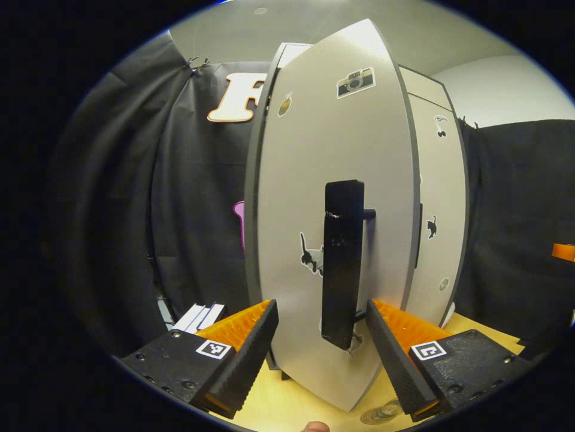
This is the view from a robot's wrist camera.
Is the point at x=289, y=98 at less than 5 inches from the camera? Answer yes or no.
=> no
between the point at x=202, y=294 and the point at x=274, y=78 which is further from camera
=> The point at x=202, y=294 is more distant.
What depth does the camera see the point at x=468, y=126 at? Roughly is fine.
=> 27 inches from the camera.
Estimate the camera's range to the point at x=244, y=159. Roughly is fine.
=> The point at x=244, y=159 sits about 25 inches away.
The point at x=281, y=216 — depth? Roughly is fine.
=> About 10 inches.
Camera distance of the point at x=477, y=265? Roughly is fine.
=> 25 inches or so.
